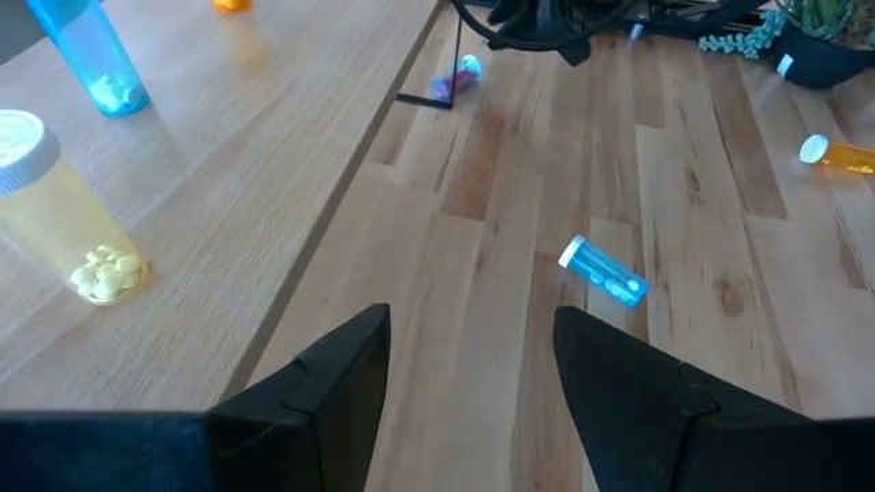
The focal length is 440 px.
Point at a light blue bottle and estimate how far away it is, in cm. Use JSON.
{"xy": [584, 260], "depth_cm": 33.2}
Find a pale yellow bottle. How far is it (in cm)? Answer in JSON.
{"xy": [59, 224], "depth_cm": 12.4}
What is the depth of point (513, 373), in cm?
29.4
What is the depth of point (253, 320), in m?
0.15
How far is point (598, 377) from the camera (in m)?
0.08
